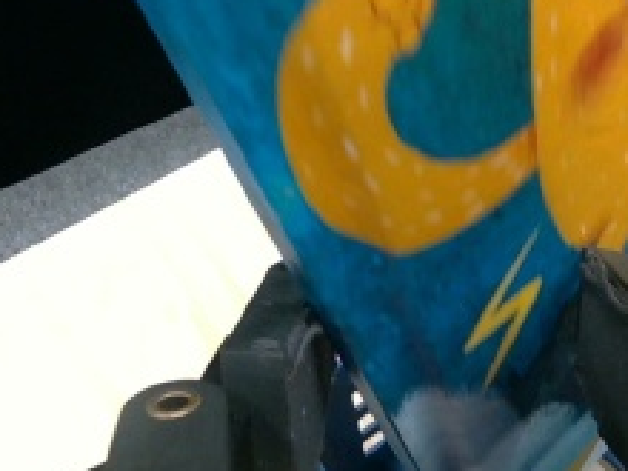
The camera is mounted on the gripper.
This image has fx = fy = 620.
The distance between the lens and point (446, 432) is 11.8 centimeters.
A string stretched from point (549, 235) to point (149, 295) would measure 23.9 centimeters.
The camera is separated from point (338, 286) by 7.6 centimeters.
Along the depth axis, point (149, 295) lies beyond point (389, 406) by 20.7 centimeters.
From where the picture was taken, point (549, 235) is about 9.0 centimeters away.
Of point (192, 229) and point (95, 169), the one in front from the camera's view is point (192, 229).
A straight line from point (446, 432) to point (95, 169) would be 110.9 centimeters long.
